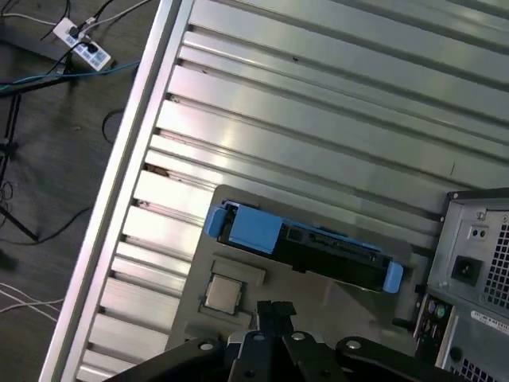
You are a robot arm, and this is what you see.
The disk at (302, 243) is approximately 3 centimeters in width.
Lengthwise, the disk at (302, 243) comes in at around 11 centimeters.
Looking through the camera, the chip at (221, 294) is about 32 centimeters away.
